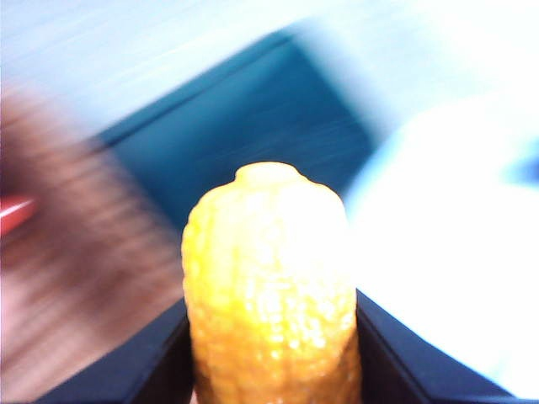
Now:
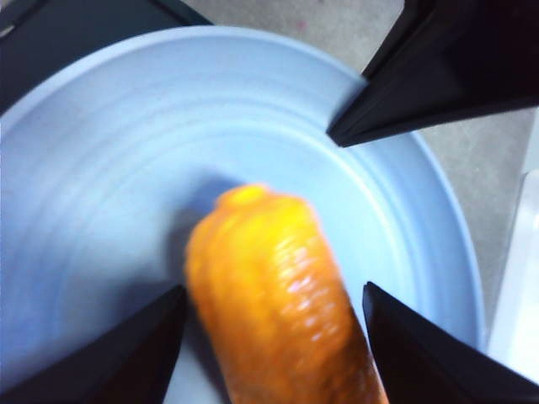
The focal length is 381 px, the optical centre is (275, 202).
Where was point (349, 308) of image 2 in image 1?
moved
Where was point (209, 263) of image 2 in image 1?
moved
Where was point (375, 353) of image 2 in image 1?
on the gripper
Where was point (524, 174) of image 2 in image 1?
out of view
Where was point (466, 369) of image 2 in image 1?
on the gripper
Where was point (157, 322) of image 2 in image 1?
on the gripper
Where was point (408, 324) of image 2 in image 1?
on the gripper
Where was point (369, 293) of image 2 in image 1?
on the gripper
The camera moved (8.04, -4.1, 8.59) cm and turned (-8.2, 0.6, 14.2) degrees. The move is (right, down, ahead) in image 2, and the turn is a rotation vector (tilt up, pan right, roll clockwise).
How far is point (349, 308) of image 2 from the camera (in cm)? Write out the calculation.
Same point in image 1: it moved, so can't triangulate
Estimated depth ≈ 10.8 cm
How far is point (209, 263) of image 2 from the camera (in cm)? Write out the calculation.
Same point in image 1: it moved, so can't triangulate
Estimated depth ≈ 10.6 cm
